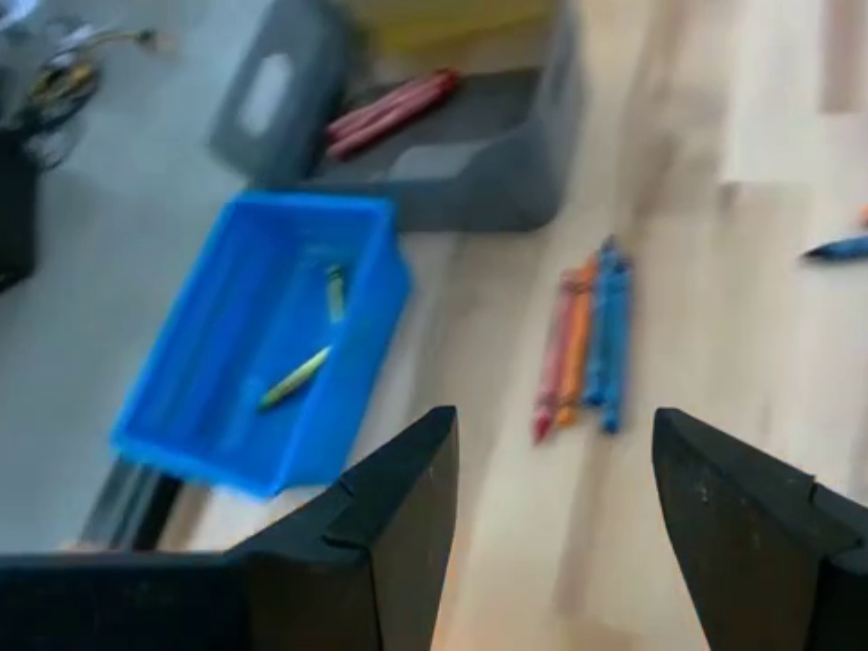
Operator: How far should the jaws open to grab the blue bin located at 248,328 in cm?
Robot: 11.6
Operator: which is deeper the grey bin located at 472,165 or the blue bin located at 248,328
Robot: blue bin
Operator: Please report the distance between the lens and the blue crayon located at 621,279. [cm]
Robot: 29.4
